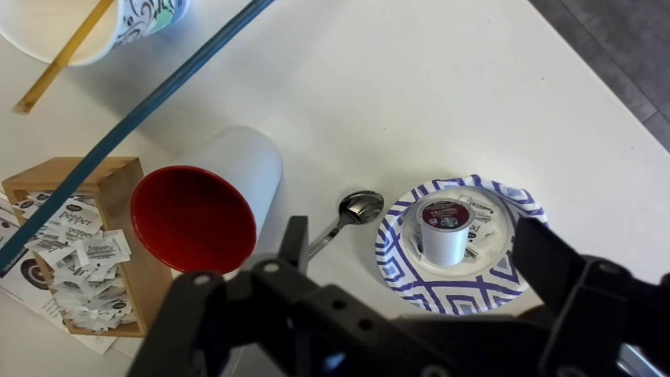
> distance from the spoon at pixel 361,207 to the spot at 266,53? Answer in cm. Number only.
15.8
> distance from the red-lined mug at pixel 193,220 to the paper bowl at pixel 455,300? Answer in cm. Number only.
25.8
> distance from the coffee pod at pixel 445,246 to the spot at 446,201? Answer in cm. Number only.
4.5
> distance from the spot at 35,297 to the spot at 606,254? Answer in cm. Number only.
62.8
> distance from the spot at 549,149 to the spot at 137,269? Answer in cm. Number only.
38.6
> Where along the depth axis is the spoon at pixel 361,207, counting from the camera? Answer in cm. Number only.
35.9
